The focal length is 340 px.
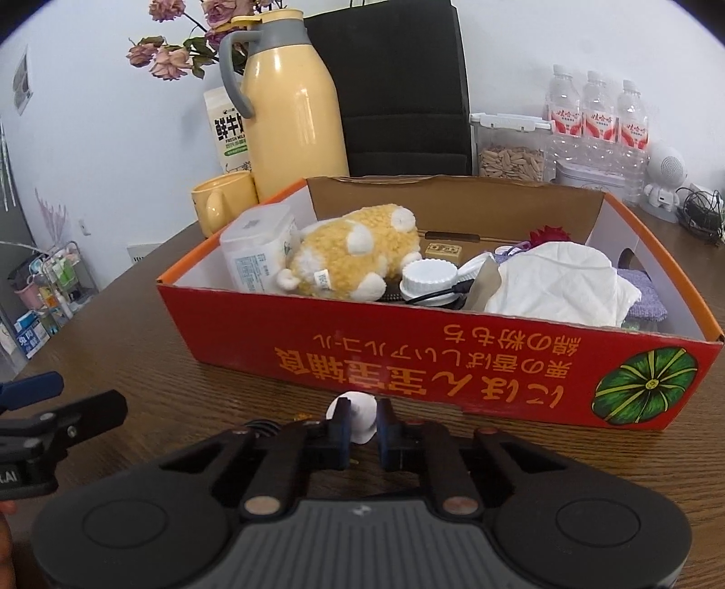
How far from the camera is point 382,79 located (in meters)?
0.41

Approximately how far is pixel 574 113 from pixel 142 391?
2.146 ft

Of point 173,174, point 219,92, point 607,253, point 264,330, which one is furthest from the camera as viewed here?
point 173,174

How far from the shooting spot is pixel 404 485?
145mm

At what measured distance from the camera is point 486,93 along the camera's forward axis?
448 mm

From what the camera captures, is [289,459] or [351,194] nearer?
[289,459]

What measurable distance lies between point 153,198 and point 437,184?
966mm

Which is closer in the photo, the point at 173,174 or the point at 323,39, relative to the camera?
the point at 323,39

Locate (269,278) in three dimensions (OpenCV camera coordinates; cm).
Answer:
(-6.0, -3.1, 20.9)

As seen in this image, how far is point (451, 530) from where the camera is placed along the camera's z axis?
0.05m

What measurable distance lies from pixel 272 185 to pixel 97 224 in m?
1.23

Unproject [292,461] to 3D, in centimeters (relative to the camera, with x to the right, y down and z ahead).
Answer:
(-1.6, 3.1, 7.3)

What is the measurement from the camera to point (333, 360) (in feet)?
0.57

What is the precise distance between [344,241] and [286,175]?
0.913 ft

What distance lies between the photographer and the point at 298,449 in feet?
0.26

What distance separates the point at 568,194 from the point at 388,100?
12.30 inches

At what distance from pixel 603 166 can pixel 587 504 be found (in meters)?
0.56

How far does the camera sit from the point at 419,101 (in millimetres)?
408

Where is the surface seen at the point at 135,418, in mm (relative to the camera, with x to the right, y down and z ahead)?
(-163, 65, 195)

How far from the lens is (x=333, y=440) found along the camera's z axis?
9.4 centimetres

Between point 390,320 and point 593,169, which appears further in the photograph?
point 593,169

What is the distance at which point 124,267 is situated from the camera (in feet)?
3.83

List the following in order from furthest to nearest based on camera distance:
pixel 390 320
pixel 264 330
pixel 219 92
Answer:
pixel 219 92, pixel 264 330, pixel 390 320
